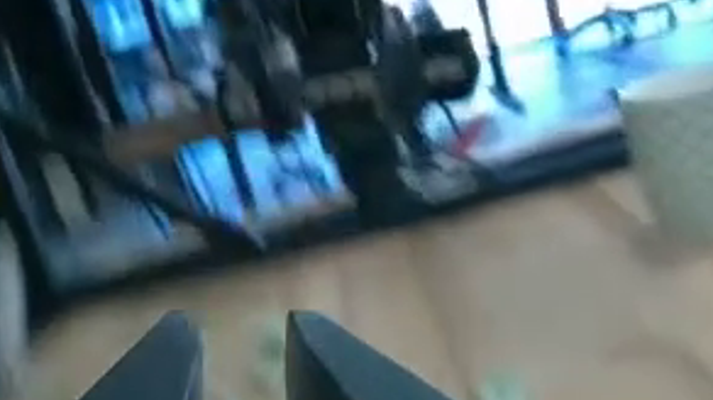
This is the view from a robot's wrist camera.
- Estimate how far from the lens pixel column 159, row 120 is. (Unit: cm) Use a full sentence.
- In this image, the depth of pixel column 159, row 120 is roughly 201.2 cm.
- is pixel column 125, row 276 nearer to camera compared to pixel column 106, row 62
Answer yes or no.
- yes
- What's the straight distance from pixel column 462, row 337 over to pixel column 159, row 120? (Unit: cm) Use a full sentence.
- The distance separating pixel column 462, row 337 and pixel column 159, row 120 is roughly 159.2 cm.
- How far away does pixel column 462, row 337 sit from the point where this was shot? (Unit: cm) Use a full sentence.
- The picture puts pixel column 462, row 337 at a depth of 55.7 cm.
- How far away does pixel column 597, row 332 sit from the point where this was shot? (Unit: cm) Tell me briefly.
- The depth of pixel column 597, row 332 is 52.6 cm.
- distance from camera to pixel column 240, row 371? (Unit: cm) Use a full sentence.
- Pixel column 240, row 371 appears at a camera distance of 58.5 cm.
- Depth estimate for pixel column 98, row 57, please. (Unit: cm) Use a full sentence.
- Pixel column 98, row 57 lies at roughly 236.7 cm from the camera.
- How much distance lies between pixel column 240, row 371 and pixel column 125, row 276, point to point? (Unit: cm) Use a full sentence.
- A straight line from pixel column 240, row 371 to pixel column 125, row 276 would be 27.2 cm long.
